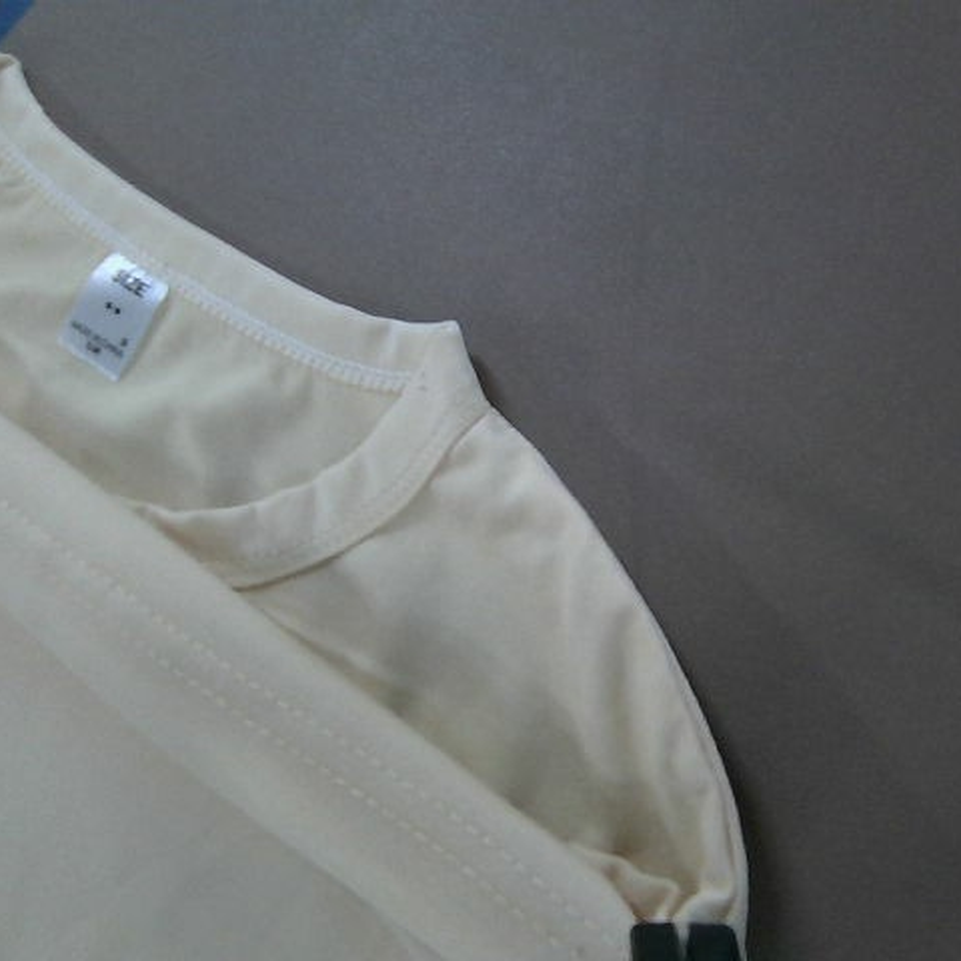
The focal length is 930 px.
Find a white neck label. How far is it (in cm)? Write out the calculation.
Pixel: (105, 329)
Edges: (86, 359), (140, 268)
Size in pixels = √((140 - 86)² + (359 - 268)²) = 106 px
True size ≈ 2.5 cm
Distance = focal length · true size / size in pixels = 930 · 2.5 / 106 = 21.9 cm
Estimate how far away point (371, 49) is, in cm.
22.1
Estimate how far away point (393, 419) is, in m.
0.201
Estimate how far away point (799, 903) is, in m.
0.171
